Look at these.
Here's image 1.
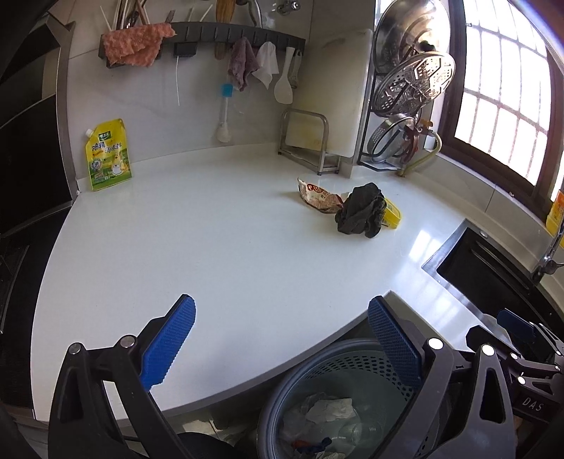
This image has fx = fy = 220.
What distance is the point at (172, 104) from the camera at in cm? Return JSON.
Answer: {"estimate_cm": 45.4}
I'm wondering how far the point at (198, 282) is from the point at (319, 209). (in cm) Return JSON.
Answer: {"estimate_cm": 26.8}
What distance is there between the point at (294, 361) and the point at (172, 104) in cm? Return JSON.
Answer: {"estimate_cm": 63.4}
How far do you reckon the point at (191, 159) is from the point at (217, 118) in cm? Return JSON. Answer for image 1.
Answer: {"estimate_cm": 14.5}
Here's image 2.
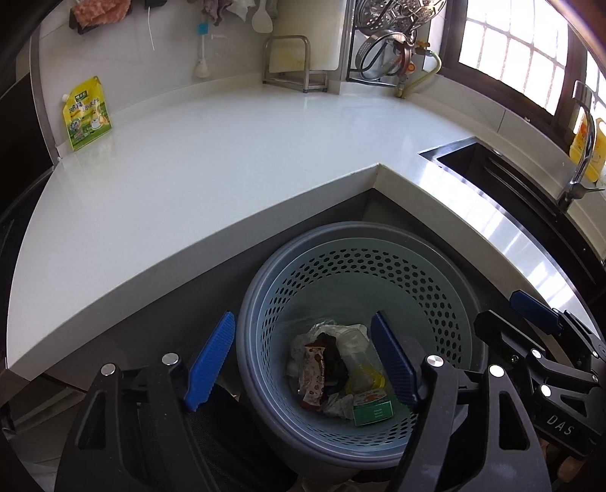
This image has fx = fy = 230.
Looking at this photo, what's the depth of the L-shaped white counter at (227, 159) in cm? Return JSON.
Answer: {"estimate_cm": 23.9}
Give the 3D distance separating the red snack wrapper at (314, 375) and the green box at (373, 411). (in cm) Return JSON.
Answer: {"estimate_cm": 11.8}
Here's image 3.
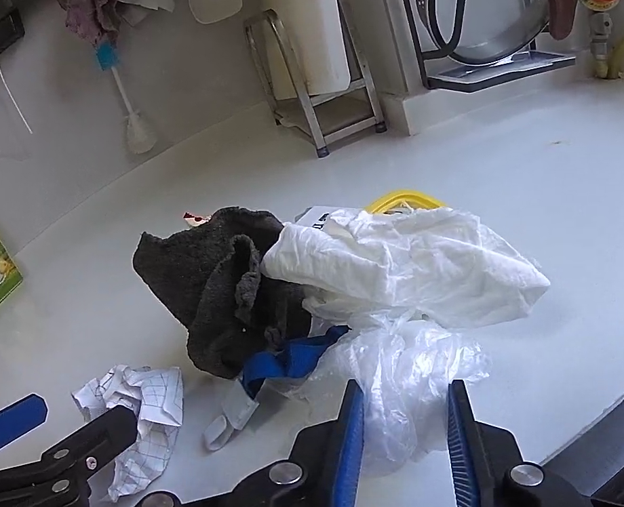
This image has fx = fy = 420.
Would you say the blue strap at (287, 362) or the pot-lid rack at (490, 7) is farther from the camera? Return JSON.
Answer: {"estimate": "pot-lid rack"}
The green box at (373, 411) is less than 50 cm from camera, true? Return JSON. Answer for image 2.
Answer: {"estimate": true}
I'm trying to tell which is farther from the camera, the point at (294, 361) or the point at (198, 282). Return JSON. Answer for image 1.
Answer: {"estimate": "point at (198, 282)"}
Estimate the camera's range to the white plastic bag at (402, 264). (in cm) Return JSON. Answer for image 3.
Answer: {"estimate_cm": 15.2}
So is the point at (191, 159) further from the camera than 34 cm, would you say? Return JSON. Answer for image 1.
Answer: {"estimate": true}
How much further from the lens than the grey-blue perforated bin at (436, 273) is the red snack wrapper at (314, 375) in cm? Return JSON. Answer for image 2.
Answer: {"estimate_cm": 9.1}
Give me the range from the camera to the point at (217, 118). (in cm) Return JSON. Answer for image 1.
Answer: {"estimate_cm": 55.0}
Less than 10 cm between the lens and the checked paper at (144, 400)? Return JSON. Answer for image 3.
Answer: {"estimate": false}
